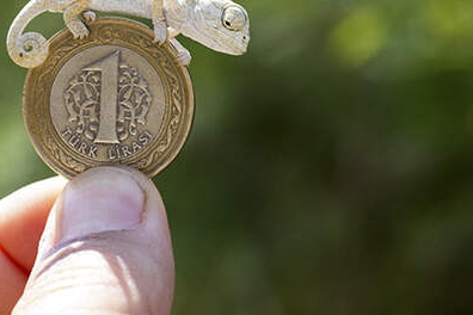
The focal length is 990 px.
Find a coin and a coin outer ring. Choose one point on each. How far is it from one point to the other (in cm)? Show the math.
Coin: at (108, 100), depth ≈ 15.0 cm
Coin outer ring: at (116, 38), depth ≈ 15.0 cm
Gap across the image ≈ 1.0 cm
Depth gap = 15.0 - 15.0 = 0.0 cm
Straight-line distance = √(gap across the image² + depth gap²) = √(1.0² + 0.0²) = 1.0 cm
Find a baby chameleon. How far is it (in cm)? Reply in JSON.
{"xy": [137, 2], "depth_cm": 14.8}
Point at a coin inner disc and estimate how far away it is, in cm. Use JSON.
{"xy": [108, 104], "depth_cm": 15.0}
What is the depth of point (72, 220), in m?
0.143
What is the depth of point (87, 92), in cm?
15.1
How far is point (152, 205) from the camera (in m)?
0.145
